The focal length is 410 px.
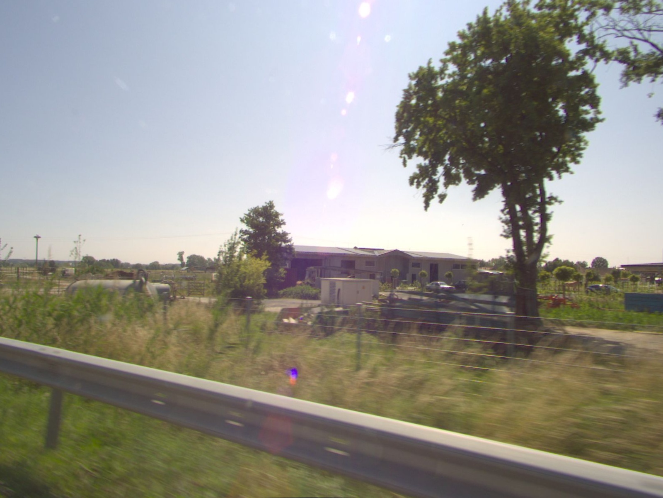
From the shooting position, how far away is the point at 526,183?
64.4 feet

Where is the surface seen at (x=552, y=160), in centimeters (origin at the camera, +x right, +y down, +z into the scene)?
(1089, -417, 2075)

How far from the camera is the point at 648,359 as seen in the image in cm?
1296

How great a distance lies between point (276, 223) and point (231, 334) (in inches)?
1258

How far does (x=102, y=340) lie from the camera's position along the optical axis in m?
6.22

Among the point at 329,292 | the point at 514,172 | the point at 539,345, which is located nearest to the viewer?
the point at 539,345

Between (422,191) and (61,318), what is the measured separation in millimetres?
22368

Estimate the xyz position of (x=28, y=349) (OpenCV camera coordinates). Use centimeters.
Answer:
(-507, 161, 652)

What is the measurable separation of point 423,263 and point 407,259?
3404 mm

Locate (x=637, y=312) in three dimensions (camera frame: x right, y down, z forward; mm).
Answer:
(17308, 3478, 23946)

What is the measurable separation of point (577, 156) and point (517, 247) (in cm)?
504

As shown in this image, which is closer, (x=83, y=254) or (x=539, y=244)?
(x=83, y=254)

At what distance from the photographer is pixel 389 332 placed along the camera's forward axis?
1478cm

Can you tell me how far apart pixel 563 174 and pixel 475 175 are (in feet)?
16.7

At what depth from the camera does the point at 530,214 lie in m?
20.6

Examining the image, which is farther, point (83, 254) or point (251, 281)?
point (251, 281)

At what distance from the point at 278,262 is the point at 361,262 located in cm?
3258

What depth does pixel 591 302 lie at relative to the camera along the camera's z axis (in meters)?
30.1

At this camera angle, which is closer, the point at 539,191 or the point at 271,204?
the point at 539,191

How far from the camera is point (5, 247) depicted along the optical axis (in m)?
21.8

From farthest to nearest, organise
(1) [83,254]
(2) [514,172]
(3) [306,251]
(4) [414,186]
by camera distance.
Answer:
(3) [306,251] > (4) [414,186] > (2) [514,172] > (1) [83,254]

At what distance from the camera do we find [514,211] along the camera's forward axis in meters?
22.4

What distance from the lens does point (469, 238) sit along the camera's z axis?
1009cm
